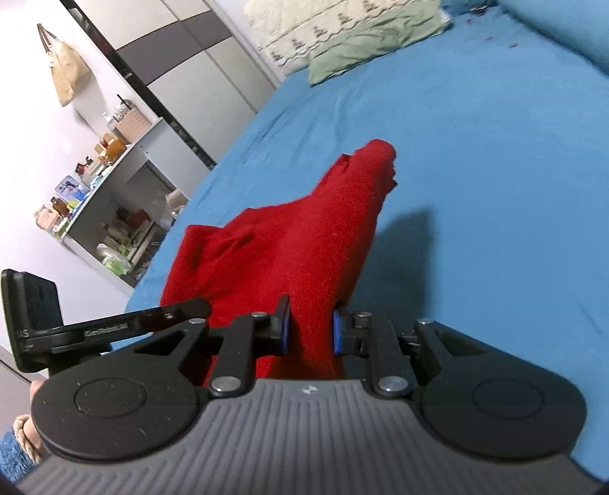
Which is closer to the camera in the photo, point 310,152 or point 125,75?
point 310,152

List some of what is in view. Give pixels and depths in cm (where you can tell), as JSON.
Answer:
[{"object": "sheet", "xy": [495, 152], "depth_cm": 29.7}, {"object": "sweater", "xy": [305, 236]}, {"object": "cluttered shelf", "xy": [95, 190], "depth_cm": 94.7}]

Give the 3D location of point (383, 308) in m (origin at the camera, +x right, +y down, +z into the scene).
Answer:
(0.072, 0.067, 0.264)

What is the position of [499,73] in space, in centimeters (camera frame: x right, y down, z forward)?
(38.2, -33.3, 40.1)

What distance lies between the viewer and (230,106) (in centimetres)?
141.4

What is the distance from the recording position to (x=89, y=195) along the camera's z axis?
95.5cm

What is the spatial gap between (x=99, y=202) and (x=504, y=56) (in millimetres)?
1756

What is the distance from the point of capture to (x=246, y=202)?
0.630m

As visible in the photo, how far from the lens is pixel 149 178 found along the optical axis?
1333mm

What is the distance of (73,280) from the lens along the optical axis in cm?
105.2

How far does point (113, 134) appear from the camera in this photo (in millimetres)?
1033

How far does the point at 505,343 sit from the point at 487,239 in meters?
0.107

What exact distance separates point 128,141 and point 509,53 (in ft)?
4.610

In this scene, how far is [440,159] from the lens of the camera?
1.156 ft

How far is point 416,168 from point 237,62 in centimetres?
161.7

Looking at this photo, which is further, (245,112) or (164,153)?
(245,112)

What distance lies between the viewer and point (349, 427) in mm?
46
